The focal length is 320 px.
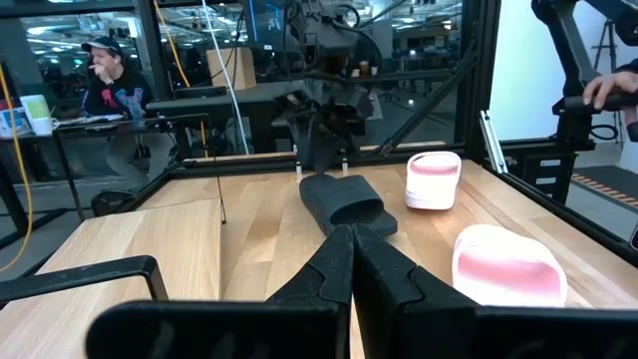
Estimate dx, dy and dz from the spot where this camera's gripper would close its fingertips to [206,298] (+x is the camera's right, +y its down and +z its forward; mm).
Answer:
(-118, 89, 193)

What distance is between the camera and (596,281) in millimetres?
344

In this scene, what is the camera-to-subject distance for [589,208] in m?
1.945

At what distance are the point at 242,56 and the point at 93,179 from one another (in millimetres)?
2373

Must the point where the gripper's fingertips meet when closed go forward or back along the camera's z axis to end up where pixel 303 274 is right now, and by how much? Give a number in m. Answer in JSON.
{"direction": "back", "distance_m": 0.040}

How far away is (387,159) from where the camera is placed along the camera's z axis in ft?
2.483

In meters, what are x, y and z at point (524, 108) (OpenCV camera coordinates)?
(0.525, -0.195, 0.828)

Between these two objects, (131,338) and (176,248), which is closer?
(131,338)

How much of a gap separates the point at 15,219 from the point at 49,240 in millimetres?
468

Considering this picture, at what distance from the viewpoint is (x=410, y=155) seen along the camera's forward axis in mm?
758

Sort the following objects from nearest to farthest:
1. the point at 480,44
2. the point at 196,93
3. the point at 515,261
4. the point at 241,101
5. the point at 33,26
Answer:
the point at 515,261
the point at 480,44
the point at 241,101
the point at 196,93
the point at 33,26

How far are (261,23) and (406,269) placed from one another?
112.4 centimetres

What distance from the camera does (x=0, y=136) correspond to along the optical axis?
181.4cm

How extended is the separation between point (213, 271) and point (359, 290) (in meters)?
0.289

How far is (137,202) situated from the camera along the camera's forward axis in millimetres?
596

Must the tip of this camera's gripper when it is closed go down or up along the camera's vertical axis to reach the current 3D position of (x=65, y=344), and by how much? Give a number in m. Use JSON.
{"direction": "down", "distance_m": 0.110}

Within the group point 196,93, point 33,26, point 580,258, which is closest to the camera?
point 580,258

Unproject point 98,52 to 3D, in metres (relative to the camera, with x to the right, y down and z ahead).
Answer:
(-1.547, -0.908, 2.210)

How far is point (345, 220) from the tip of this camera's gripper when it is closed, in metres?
0.362

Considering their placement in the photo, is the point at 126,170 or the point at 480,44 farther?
the point at 126,170

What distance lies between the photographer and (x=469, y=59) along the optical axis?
68.6 centimetres

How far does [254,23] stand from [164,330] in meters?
1.152

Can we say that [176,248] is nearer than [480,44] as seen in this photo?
Yes

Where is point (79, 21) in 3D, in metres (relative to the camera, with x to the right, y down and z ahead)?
(-2.003, -1.339, 2.639)

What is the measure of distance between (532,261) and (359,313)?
0.922 ft

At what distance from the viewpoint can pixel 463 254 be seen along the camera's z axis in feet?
1.116

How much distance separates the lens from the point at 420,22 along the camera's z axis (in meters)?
2.438
